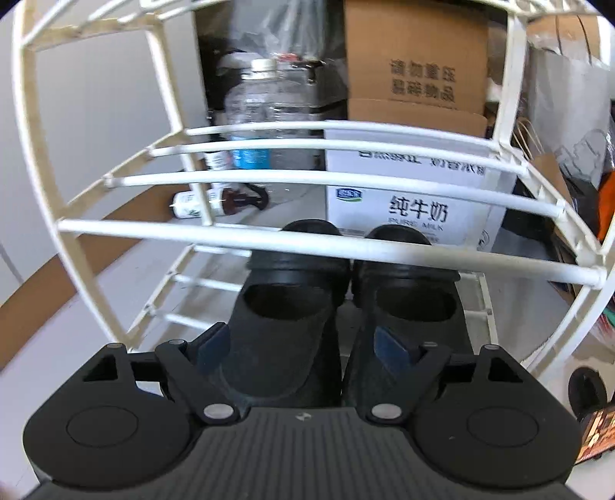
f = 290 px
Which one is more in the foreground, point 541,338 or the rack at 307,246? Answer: rack at 307,246
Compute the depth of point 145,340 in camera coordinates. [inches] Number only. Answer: 11.9
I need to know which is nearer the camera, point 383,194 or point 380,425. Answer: point 380,425
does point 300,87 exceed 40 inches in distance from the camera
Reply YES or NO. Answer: NO.
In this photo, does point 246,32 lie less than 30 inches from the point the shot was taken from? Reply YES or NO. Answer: YES.
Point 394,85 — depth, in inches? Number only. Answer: 17.3
